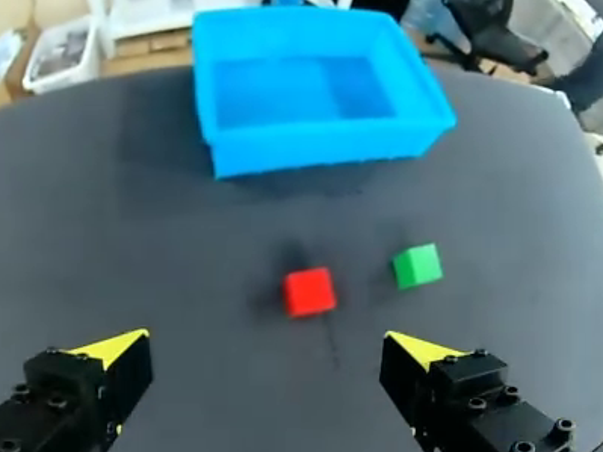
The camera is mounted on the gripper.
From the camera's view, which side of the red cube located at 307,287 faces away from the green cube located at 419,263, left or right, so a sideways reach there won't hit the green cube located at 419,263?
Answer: Left
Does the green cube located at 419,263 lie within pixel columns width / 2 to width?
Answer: Yes
